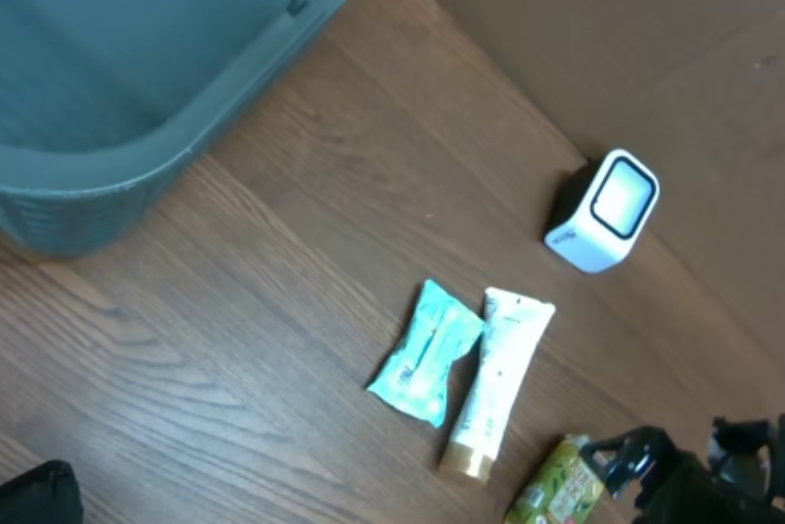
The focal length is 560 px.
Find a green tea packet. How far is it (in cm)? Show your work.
Pixel: (547, 516)
Endpoints: (533, 481), (586, 516)
Size in the image = √((586 − 533)² + (516 − 481)²) = 64 px
Actual size ≈ 6.5 cm
Distance from the camera = focal length × actual size / size in the image = 560 × 6.5 / 64 = 56.9 cm
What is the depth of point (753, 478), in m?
0.45
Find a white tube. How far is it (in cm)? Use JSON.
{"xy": [517, 315], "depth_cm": 59.3}
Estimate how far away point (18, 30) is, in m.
0.46
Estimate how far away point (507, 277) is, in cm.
64.2
